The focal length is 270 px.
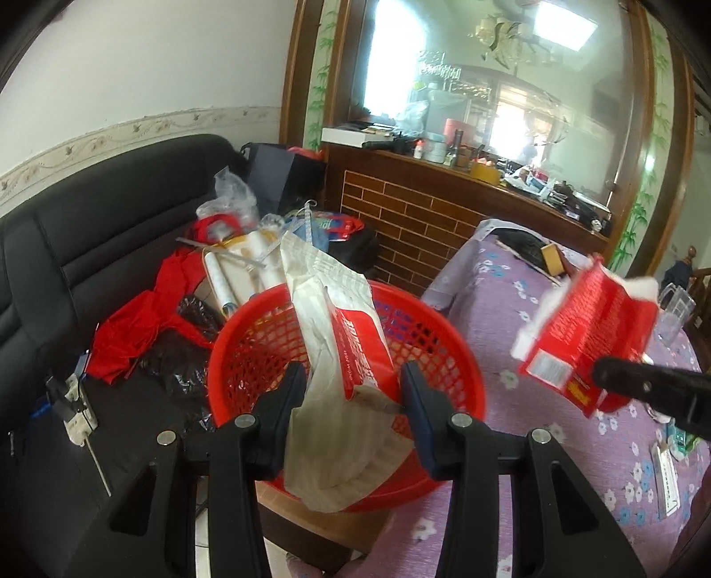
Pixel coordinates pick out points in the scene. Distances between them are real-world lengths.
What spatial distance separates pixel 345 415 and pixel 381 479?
0.030 m

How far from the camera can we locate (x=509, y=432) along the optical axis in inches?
7.36

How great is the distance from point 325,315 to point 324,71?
52.22 inches

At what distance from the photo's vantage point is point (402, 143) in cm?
89.5

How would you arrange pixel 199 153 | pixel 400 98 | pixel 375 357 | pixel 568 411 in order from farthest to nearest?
pixel 400 98 > pixel 199 153 > pixel 568 411 > pixel 375 357

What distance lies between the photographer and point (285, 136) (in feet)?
3.641

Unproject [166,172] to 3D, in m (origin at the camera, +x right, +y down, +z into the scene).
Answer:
(-0.640, -0.426, 0.703)

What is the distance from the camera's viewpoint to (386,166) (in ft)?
3.078

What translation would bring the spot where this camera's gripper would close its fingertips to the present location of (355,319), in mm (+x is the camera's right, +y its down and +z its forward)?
(1, -24, 8)

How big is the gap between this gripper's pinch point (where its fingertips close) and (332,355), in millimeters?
36

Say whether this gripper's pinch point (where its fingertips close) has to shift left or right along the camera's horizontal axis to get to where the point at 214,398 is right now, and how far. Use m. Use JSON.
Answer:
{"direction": "left", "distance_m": 0.085}

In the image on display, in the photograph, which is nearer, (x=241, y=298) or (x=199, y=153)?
(x=241, y=298)

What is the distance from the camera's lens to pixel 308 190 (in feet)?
3.488

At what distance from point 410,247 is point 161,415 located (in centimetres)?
97.8

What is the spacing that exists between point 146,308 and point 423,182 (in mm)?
994

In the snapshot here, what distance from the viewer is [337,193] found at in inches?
44.27

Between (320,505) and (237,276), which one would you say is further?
(237,276)

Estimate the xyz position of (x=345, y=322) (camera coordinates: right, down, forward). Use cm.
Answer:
(-0.4, 1.2, 13.1)

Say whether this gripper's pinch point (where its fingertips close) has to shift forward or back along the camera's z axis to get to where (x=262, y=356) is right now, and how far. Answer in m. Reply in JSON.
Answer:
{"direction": "forward", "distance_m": 0.095}

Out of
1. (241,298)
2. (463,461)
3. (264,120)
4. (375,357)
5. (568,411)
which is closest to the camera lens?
(463,461)

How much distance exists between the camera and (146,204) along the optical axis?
0.657 meters

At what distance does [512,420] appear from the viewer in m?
0.197

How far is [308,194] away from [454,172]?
59.7cm

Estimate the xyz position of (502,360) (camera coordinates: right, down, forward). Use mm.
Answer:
(160, 68, 256)

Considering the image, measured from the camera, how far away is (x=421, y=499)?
148 mm

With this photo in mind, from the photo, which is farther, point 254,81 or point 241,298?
point 254,81
